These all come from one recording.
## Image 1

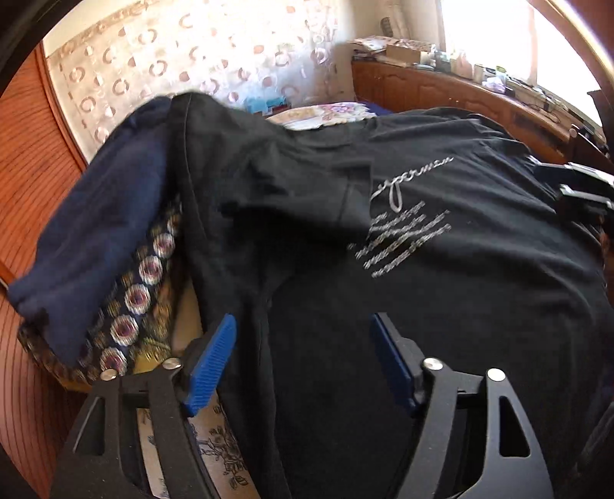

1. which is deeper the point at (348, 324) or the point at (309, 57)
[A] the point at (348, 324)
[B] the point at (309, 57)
B
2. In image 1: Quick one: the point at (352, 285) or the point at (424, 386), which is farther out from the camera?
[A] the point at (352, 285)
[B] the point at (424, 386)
A
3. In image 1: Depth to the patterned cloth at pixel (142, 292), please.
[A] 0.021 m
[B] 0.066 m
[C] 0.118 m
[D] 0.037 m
C
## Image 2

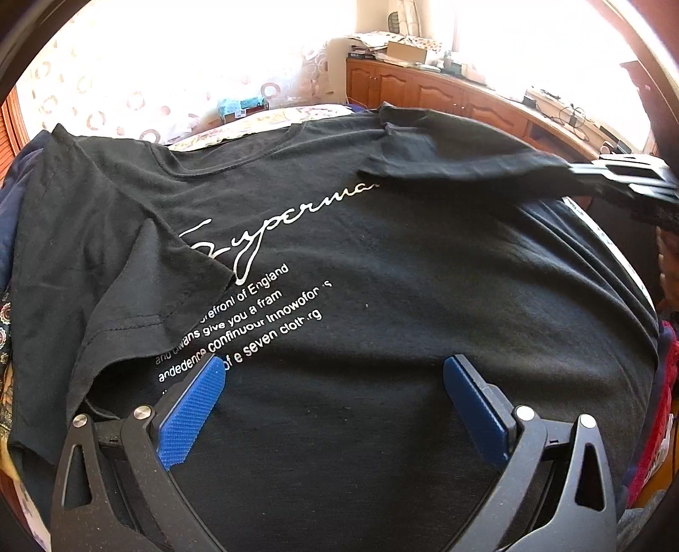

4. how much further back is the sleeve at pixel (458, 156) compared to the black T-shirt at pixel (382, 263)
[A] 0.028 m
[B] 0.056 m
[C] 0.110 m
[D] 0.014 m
B
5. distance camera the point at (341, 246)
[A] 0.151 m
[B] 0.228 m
A
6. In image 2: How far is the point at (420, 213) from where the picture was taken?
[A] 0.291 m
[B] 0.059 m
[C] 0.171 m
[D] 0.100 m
C
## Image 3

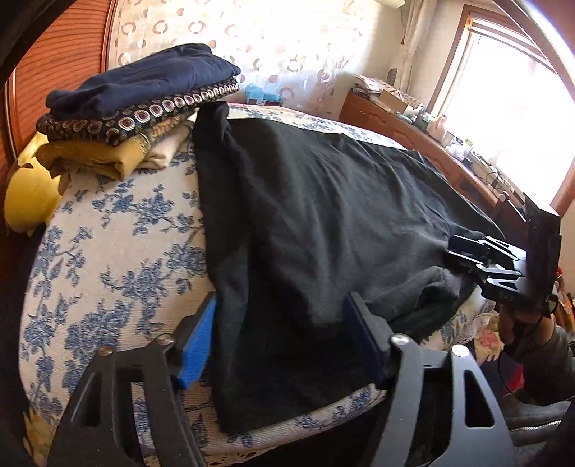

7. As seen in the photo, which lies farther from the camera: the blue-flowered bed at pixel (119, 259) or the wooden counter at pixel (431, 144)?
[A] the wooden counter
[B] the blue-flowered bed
A
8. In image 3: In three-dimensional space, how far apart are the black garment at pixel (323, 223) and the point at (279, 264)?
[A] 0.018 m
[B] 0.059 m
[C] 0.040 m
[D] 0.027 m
B
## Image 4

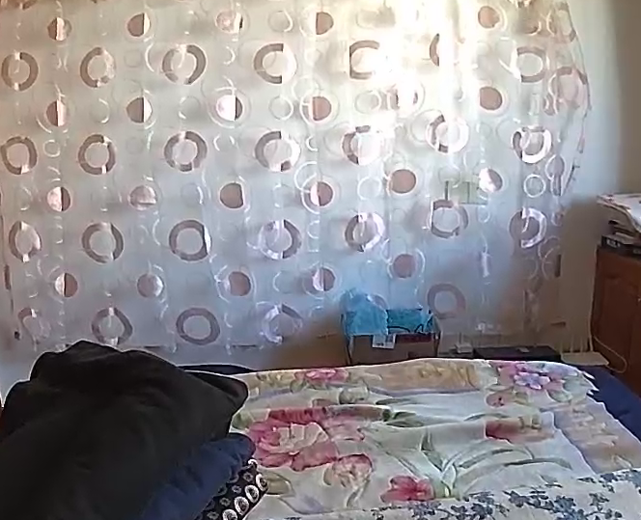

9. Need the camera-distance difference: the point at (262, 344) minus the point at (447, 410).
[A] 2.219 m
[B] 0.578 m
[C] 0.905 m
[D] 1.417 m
C
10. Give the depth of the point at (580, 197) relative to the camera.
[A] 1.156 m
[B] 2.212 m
B
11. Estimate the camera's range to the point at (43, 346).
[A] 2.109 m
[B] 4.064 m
A
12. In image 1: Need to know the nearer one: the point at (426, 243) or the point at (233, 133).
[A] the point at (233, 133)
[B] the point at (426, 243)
B
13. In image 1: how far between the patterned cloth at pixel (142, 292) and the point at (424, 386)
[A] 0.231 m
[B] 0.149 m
B
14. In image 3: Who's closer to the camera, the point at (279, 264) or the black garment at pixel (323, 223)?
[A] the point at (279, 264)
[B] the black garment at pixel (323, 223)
A
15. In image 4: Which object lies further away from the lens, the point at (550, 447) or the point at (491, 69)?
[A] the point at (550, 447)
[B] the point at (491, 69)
B
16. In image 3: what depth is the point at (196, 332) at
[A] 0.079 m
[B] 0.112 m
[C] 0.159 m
A
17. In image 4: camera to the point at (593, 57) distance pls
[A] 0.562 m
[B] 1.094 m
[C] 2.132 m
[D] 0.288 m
C
